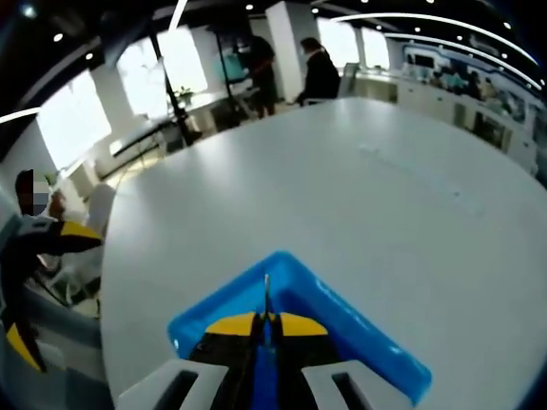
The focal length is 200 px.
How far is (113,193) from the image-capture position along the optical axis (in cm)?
72.5

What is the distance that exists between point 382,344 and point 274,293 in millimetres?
119

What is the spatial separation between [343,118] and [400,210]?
48.2 cm

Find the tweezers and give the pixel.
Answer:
[265, 299]

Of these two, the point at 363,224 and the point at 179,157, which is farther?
the point at 179,157

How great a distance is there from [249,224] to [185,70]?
4.08m

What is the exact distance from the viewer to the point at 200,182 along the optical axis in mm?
425

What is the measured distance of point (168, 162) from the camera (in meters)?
0.58

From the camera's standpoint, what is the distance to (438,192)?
27.6 centimetres

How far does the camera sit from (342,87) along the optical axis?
1427mm

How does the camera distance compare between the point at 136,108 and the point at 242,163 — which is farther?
the point at 136,108

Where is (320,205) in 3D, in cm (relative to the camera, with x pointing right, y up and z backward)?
(7.0, -0.1, -30.0)

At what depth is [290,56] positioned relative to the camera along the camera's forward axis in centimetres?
291.8

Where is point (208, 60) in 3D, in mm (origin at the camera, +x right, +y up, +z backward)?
(-1218, 2842, -3066)

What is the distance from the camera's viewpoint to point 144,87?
2746 millimetres

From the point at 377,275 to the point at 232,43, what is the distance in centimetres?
196.0

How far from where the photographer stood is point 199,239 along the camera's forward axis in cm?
28.5

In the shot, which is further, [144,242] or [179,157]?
[179,157]

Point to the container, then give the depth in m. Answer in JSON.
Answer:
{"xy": [359, 336], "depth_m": 0.122}
